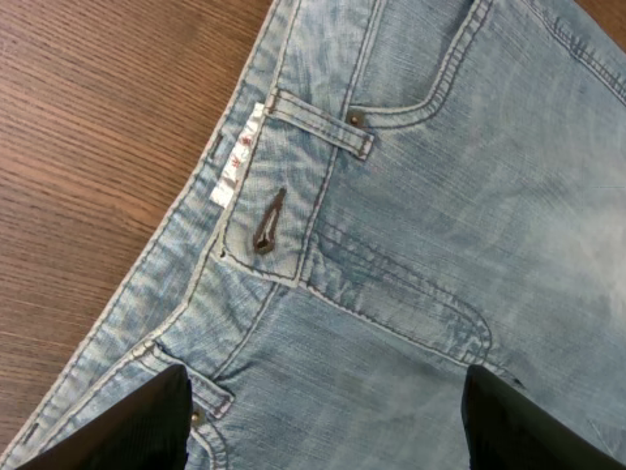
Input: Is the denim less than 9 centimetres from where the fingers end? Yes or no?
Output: No.
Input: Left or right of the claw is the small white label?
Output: Left.
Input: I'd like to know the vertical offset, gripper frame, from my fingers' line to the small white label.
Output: Up by 1.8 centimetres.
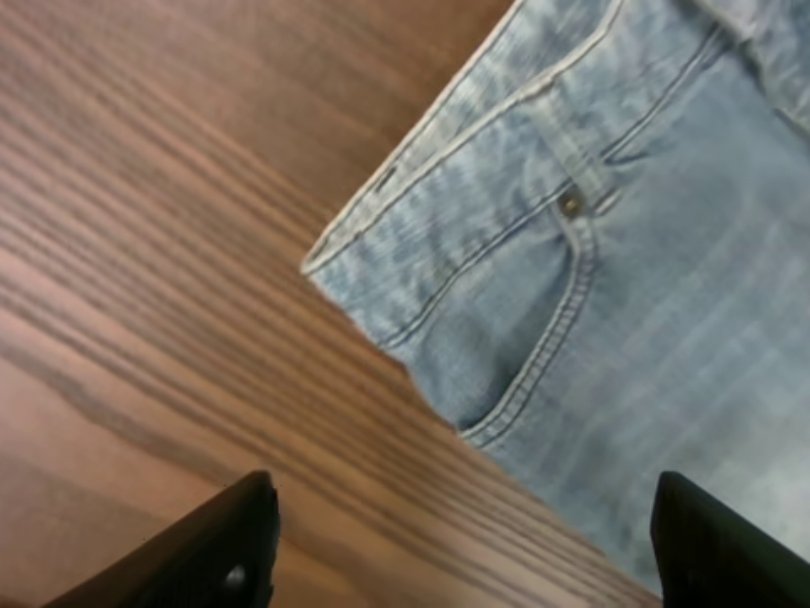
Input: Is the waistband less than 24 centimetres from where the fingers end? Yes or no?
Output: Yes.
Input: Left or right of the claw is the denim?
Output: Right.
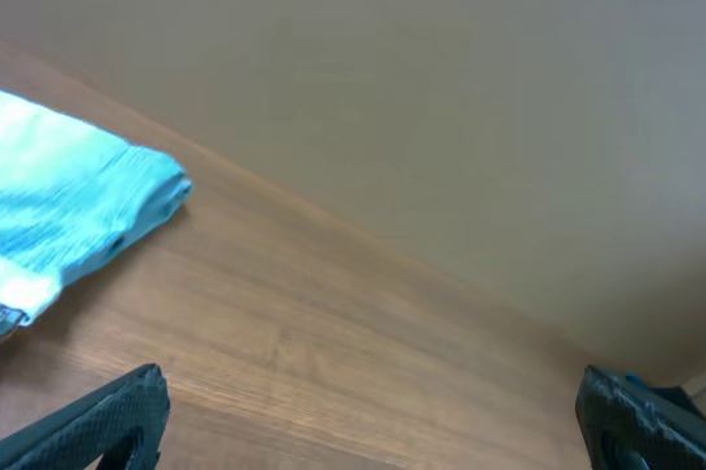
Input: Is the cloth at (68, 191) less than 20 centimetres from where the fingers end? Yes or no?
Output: No.
